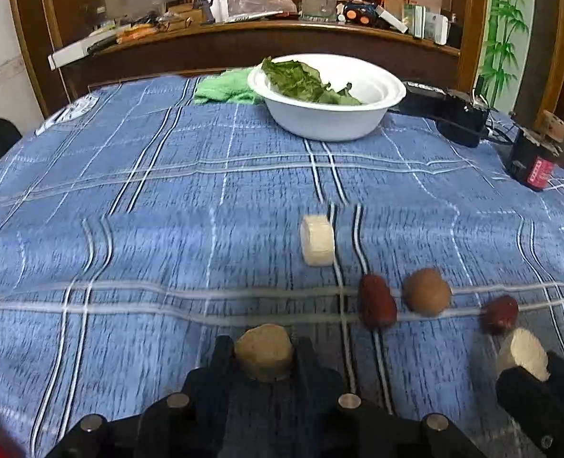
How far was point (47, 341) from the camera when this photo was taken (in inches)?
4.54

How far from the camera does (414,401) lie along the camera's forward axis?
10.3 centimetres

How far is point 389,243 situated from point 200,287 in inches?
4.42

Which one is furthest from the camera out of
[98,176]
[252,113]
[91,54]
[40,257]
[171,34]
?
[91,54]

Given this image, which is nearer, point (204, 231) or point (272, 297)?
point (272, 297)

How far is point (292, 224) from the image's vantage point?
7.01 inches

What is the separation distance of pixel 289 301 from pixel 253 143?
6.44 inches

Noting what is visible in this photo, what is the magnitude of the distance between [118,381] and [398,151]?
0.903ft

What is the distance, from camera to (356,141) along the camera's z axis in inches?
10.34

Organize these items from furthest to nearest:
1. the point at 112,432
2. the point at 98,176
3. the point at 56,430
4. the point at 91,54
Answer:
the point at 91,54 → the point at 98,176 → the point at 56,430 → the point at 112,432

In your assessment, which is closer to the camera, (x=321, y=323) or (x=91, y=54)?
(x=321, y=323)

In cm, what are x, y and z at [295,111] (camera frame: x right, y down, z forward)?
(1.2, -9.8, 22.9)

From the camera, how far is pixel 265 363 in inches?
4.09

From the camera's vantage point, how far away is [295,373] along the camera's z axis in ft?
0.33

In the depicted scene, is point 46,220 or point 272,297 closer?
point 272,297

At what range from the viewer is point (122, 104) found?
0.36 m

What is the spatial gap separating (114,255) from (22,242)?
0.10 metres

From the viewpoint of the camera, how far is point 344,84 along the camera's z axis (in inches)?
11.27

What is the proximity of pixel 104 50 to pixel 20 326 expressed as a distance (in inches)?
32.45

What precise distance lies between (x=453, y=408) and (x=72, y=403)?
180 mm

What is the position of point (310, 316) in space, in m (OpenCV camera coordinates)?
(0.014, 0.041, 0.134)

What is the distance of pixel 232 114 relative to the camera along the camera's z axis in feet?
0.99

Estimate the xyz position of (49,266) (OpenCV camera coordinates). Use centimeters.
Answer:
(-15.6, 2.0, 15.2)
